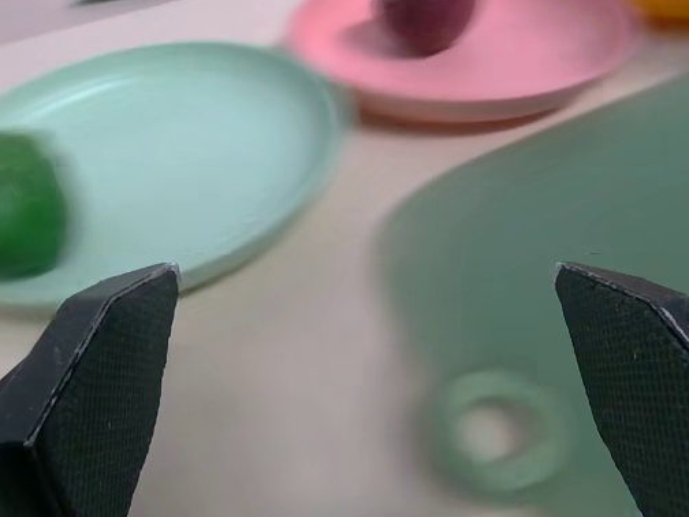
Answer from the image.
What depth would a depth sensor at the camera report for the point at <201, 205>, in centimeters? Round it. Just the number.
23
What depth would a depth sensor at the camera report for the point at <330, 493>, in centimeters? Round it. Just the number.
14
What depth would a depth sensor at the camera report for the point at <639, 400>, in centimeters? Round it. Just the number.
8
What depth would a depth sensor at the camera report for the point at <421, 472>, in centimeters? Round it. Just the number.
15
What depth would a depth sensor at the camera report for the point at <271, 438>, in centimeters? Round it. Just the number.
15
